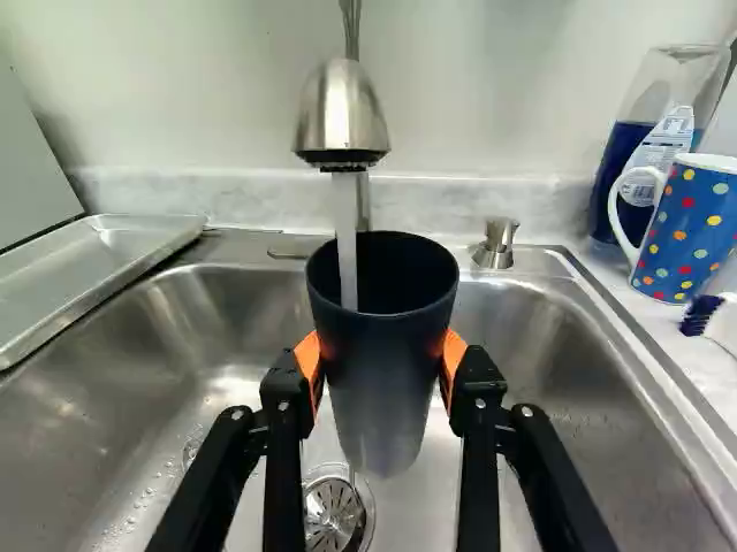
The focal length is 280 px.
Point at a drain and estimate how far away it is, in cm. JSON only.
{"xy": [339, 508], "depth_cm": 32.9}
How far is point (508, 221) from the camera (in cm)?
34.5
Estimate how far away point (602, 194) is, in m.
0.34
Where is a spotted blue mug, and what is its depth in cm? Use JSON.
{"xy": [689, 238], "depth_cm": 26.2}
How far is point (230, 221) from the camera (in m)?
0.48
